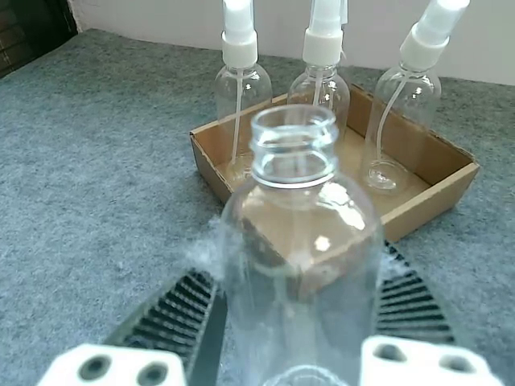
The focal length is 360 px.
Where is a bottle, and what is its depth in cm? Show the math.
Position in the image: (408, 90)
Edge pixels: (378, 82), (439, 101)
Size in the image = sqrt((439 - 378)^2 + (101 - 82)^2) = 64 px
Physical size ≈ 3.9 cm
Distance = focal length * physical size / size in the image = 360 * 3.9 / 64 = 21.9 cm
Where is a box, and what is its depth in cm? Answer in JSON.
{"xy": [447, 169], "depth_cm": 26.9}
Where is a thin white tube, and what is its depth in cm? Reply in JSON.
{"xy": [240, 71], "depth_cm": 23.7}
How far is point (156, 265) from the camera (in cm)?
25.3
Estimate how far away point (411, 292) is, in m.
0.094
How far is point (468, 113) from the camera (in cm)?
35.7
